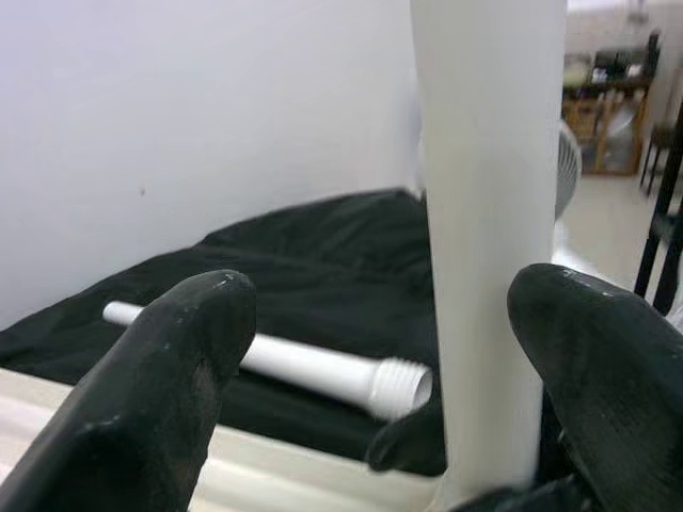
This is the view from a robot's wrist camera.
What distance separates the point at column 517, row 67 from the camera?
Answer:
It's roughly 90 mm from the lens.
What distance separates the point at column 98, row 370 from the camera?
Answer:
It's roughly 61 mm from the lens.
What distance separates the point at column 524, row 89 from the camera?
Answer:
It's roughly 92 mm from the lens.
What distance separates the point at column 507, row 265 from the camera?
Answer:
It's roughly 103 mm from the lens.
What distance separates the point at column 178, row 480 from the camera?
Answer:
It's roughly 63 mm from the lens.
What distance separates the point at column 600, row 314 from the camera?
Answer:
It's roughly 71 mm from the lens.
